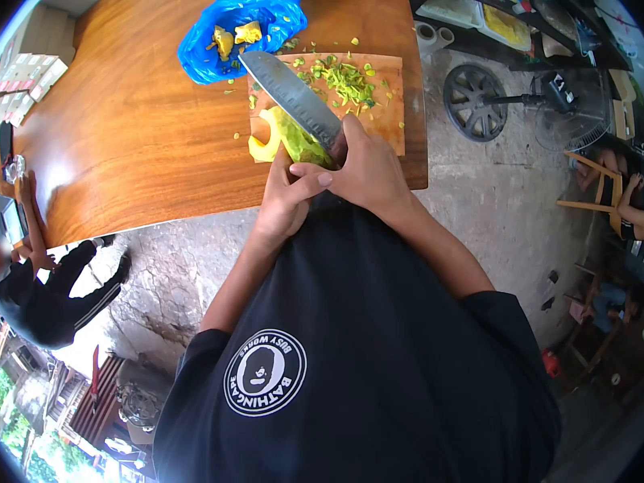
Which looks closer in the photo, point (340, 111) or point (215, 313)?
point (215, 313)

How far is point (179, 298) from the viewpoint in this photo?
170.9cm

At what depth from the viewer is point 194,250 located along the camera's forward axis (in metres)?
1.545

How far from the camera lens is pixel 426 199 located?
140.0 centimetres

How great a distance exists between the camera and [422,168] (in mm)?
597

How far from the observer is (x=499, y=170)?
1363mm

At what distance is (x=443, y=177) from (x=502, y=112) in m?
0.704

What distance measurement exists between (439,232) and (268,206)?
0.738ft

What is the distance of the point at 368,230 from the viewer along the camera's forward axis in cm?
30.5

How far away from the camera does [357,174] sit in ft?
0.905

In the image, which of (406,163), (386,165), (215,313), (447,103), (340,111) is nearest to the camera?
(386,165)

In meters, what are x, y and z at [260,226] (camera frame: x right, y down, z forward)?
(-0.074, -0.018, 0.295)

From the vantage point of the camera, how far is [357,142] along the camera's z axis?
26.7 centimetres

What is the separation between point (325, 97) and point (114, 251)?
205.2 centimetres

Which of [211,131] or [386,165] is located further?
[211,131]

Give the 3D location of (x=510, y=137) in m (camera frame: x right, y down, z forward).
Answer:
(1.349, -0.736, 1.269)

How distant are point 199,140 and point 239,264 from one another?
0.399 metres

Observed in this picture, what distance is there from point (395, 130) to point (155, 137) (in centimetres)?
62.1

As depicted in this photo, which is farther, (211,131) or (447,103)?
(447,103)

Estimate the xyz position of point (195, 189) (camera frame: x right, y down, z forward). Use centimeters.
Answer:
(-33.3, -13.5, 58.1)

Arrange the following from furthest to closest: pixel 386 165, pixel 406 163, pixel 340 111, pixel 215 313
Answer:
pixel 406 163
pixel 340 111
pixel 215 313
pixel 386 165

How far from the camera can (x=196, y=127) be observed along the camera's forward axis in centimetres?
51.3

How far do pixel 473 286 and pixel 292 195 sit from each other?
10.46 inches
